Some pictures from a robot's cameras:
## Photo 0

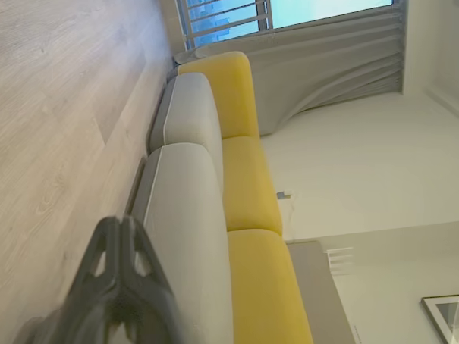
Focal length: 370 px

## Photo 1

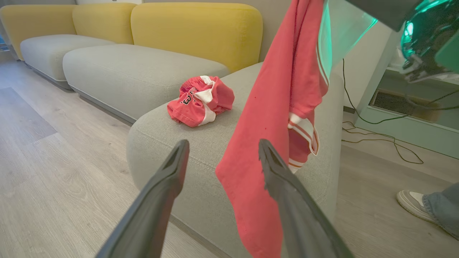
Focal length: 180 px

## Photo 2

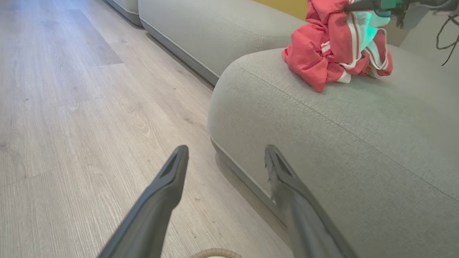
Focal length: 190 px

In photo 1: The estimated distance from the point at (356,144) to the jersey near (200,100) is 1.1 metres.
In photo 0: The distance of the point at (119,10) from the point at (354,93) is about 2.8 metres.
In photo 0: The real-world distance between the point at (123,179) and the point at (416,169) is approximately 2.3 metres.
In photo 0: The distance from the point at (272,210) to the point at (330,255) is 0.6 metres.
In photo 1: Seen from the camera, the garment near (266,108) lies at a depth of 0.2 metres.
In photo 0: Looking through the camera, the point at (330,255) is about 2.6 metres away.
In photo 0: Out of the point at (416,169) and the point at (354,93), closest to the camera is the point at (416,169).
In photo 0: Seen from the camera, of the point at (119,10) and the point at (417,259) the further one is the point at (417,259).
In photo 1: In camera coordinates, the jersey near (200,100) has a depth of 0.4 metres.
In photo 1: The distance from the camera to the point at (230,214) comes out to 0.4 metres.
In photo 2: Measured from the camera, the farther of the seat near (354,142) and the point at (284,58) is the point at (284,58).
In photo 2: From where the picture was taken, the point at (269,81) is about 0.4 metres away.
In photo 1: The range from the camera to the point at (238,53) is 1.1 metres.
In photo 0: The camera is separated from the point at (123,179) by 1.6 metres.
